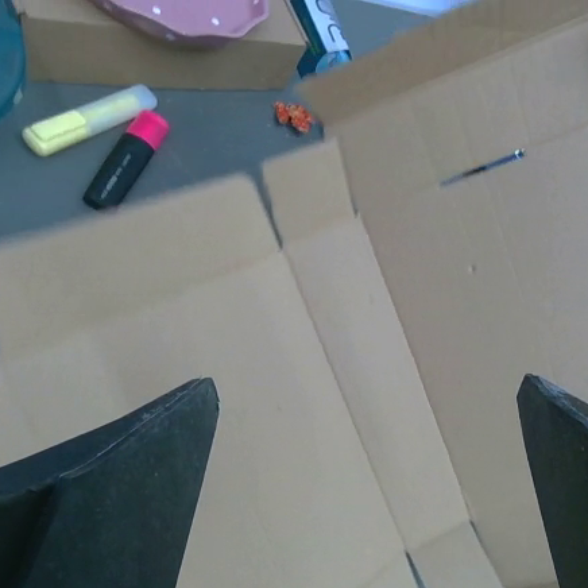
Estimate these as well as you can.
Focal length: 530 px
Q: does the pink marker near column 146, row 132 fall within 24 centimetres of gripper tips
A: no
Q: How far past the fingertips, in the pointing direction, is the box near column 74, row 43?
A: The box near column 74, row 43: 34.2 centimetres.
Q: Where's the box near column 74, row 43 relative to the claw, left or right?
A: Pretty sure it's left.
